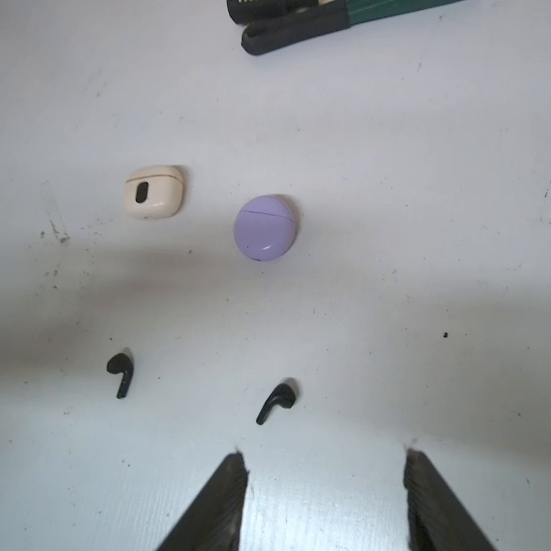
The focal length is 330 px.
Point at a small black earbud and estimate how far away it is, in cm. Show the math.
Pixel: (119, 364)
Edges: (115, 354), (128, 389)
Span in pixels = √((128 - 115)² + (389 - 354)²) = 37 px
Real span ≈ 2.8 cm
Distance from the camera = focal length × real span / span in pixels = 330 × 2.8 / 37 = 25.0 cm
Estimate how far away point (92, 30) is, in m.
0.411
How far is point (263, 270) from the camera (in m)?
0.263
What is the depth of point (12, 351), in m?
0.301
